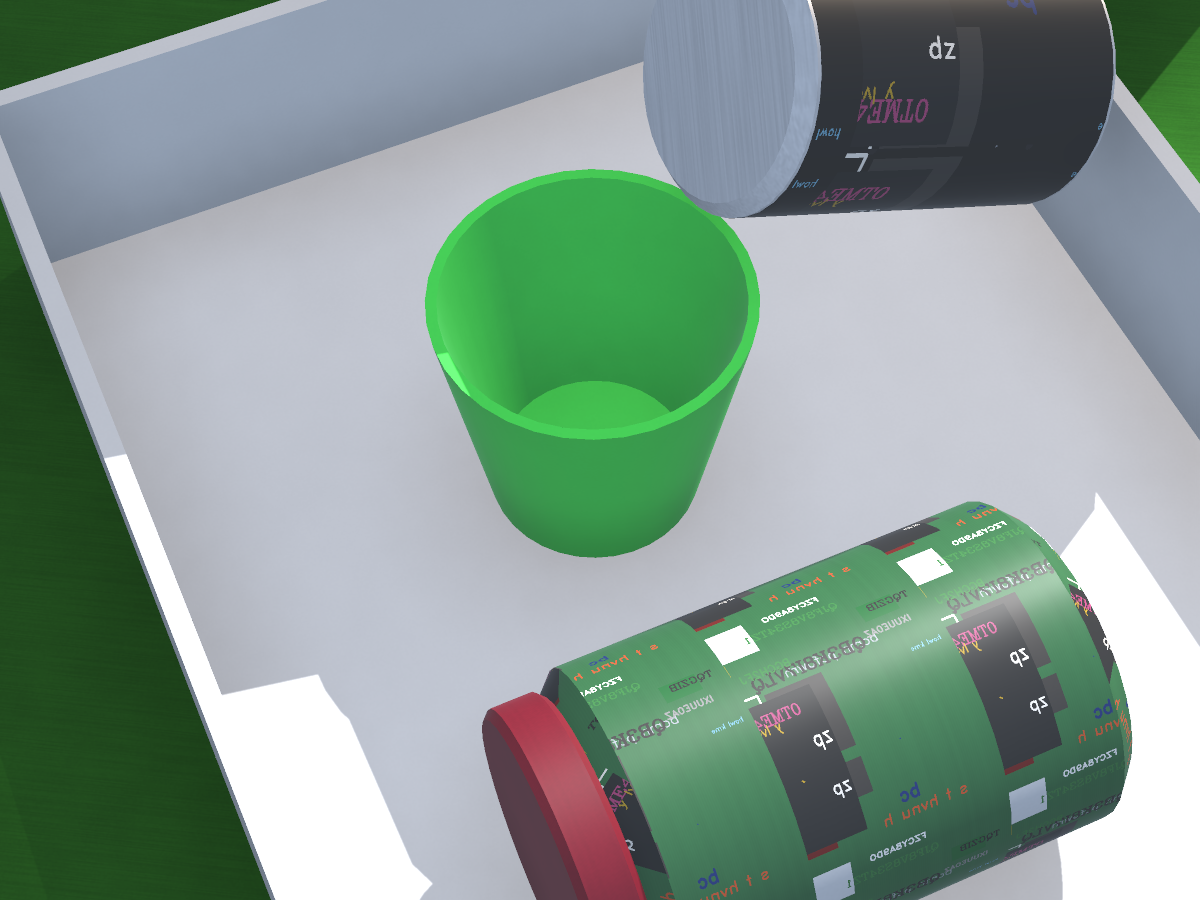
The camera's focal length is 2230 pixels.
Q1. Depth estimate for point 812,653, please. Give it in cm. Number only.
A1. 51.9

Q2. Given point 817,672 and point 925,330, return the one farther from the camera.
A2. point 925,330

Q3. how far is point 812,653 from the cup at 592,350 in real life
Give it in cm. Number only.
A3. 16.0

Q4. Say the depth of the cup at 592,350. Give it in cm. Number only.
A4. 64.9

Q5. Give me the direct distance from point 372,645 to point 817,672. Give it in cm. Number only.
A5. 15.1

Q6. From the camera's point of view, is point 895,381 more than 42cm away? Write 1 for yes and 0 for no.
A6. 1

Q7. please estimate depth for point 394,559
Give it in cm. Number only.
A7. 63.1

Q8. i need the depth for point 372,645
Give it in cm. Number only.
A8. 61.6

